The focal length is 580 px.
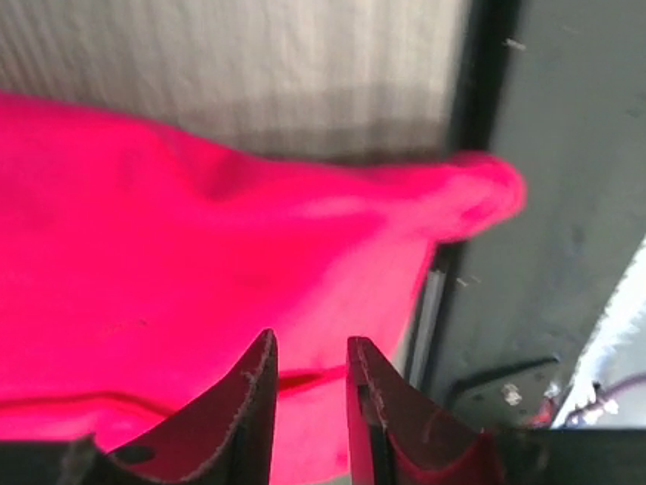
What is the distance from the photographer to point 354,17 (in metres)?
0.155

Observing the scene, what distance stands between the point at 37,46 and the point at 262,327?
0.378 ft

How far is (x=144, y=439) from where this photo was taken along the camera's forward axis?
80mm

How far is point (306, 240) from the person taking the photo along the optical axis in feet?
0.605

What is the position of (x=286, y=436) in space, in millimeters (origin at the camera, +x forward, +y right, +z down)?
(266, -17, 90)

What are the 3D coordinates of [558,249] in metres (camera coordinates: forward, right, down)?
(0.258, 0.105, 0.003)

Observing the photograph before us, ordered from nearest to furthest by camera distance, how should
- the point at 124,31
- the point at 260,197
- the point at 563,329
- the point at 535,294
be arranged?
the point at 124,31
the point at 260,197
the point at 535,294
the point at 563,329

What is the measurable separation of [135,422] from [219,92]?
13.2 cm

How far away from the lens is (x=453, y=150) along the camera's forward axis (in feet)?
0.656

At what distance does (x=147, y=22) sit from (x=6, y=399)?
137 mm

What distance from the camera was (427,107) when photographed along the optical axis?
18.4 centimetres

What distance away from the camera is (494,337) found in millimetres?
295

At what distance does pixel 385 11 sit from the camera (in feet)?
0.516

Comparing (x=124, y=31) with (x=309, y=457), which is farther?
(x=309, y=457)

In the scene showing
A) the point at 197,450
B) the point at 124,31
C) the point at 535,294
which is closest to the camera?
the point at 197,450

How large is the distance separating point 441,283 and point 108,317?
0.139 meters

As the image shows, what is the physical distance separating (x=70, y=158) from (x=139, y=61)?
0.031 m

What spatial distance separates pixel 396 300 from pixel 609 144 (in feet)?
0.331

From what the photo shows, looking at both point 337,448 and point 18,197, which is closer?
point 18,197

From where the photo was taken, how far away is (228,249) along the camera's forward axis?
0.594 ft

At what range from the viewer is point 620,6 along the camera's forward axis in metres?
0.180

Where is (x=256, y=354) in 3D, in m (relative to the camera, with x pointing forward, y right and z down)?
(0.126, -0.015, 0.024)

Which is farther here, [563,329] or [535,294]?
[563,329]
